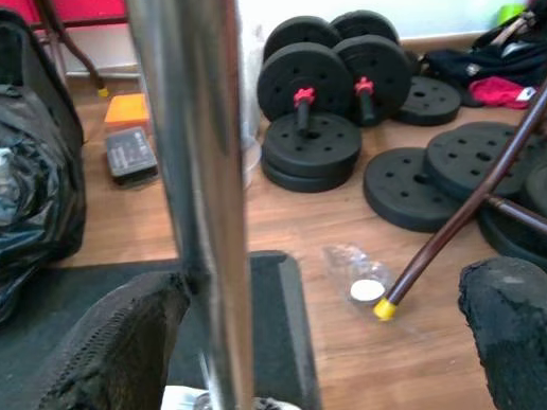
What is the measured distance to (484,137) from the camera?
2.801 feet

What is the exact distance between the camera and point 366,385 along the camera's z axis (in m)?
0.570

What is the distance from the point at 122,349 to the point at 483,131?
0.934 m

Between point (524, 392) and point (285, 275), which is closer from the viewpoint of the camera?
point (524, 392)

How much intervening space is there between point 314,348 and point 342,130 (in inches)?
17.84

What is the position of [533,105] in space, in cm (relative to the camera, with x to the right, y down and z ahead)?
(36.6, -14.0, 59.2)

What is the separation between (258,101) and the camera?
932mm

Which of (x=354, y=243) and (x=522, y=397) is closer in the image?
(x=522, y=397)

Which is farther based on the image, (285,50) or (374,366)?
(285,50)

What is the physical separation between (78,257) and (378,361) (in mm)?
502

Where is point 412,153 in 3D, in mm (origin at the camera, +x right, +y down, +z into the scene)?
(285, -107, 873)

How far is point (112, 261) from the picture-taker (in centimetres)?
72.0

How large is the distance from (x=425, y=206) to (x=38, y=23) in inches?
35.80

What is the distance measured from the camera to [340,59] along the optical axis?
891 mm

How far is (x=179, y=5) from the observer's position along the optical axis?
0.328ft

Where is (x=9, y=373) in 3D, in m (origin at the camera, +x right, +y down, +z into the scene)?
(-0.349, 0.222, 0.578)

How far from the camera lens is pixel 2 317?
604 mm

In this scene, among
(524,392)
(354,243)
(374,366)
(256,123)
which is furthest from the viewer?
(256,123)

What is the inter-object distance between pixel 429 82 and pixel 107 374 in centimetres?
116.5

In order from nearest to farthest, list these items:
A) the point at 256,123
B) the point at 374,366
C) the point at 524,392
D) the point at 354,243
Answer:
the point at 524,392 < the point at 374,366 < the point at 354,243 < the point at 256,123

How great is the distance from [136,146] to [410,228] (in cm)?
57.7

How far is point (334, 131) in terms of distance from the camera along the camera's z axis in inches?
34.51

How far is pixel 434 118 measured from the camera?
3.251 feet
